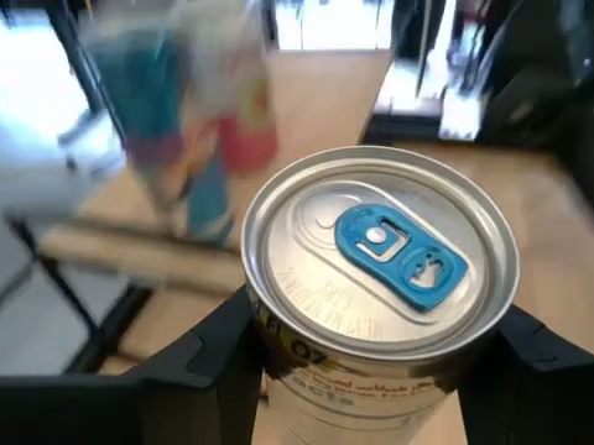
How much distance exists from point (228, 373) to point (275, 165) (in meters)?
0.271

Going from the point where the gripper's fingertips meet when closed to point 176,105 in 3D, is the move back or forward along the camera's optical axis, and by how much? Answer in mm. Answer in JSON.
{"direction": "forward", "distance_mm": 88}

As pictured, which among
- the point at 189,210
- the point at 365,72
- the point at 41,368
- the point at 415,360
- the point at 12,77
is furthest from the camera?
the point at 12,77

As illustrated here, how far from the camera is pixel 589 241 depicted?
0.423m

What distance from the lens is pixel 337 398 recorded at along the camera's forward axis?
0.261 feet

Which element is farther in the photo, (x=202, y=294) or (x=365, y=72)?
(x=365, y=72)

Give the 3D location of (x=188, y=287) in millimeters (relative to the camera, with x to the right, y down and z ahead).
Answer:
(-66, 40, 245)

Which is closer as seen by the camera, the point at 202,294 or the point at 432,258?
the point at 432,258

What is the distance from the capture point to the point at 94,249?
272 mm

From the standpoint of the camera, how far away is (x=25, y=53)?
3.342 metres

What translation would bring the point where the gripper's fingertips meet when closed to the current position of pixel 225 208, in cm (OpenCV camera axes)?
(-5.6, -2.9, 14.5)

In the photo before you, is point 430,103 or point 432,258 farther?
point 430,103

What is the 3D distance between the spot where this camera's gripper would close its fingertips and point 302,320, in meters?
0.039

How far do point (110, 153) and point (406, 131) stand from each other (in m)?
2.115

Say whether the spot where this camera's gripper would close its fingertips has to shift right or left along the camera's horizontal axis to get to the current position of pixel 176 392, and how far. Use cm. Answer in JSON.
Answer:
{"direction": "left", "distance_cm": 2.5}

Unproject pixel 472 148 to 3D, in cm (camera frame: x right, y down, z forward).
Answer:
(25.1, -10.6, 57.3)

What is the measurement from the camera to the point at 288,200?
89 mm

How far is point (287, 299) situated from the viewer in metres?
0.074

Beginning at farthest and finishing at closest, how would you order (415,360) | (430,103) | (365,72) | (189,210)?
(430,103) > (365,72) > (189,210) > (415,360)

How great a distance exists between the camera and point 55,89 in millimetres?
3193

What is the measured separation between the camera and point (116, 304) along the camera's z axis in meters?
0.402

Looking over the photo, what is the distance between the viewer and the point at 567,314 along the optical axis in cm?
36.2

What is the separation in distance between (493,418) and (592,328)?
367 mm

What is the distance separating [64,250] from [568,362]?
0.294 meters

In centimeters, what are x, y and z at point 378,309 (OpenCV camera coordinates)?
(1.5, 1.6, 7.3)

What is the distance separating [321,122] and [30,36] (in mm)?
3936

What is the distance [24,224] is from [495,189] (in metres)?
0.494
